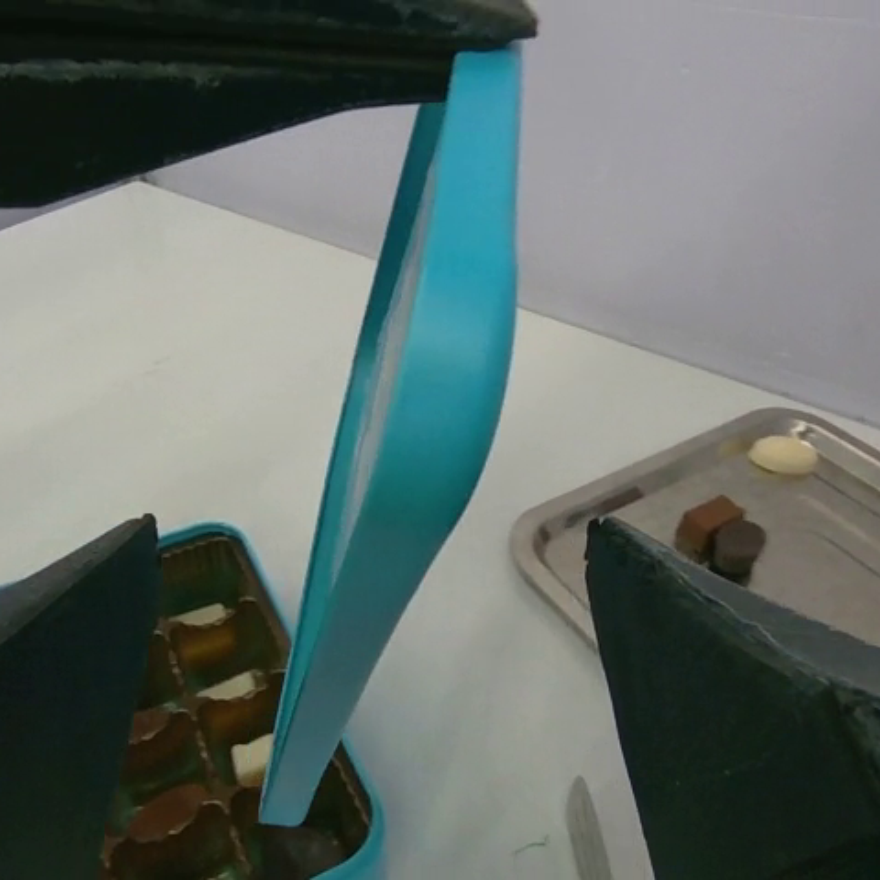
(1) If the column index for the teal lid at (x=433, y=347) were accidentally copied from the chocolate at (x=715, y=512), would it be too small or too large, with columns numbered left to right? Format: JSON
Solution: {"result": "too large"}
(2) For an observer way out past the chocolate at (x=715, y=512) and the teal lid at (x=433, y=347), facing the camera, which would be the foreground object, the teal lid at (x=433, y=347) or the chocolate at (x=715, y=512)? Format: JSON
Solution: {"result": "the chocolate"}
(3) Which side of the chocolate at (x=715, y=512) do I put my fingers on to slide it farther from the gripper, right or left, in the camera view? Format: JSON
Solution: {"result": "left"}
